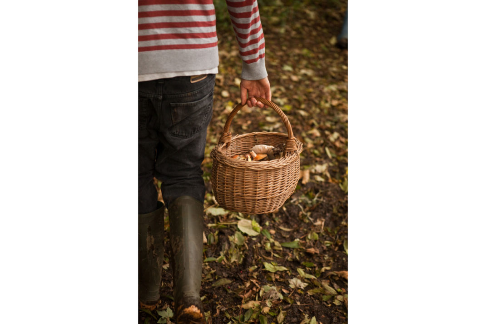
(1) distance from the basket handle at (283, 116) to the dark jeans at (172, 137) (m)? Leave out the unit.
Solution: 0.35
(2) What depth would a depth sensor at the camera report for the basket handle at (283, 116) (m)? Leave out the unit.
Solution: 2.06
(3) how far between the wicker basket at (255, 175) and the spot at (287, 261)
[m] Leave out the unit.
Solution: 0.69
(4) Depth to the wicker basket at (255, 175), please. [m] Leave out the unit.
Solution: 2.04
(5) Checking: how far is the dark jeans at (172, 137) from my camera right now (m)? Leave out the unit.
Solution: 1.95
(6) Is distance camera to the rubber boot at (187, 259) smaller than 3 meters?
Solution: Yep.
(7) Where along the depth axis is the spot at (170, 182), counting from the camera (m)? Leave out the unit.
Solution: 2.07
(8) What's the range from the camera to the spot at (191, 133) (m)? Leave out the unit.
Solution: 1.98
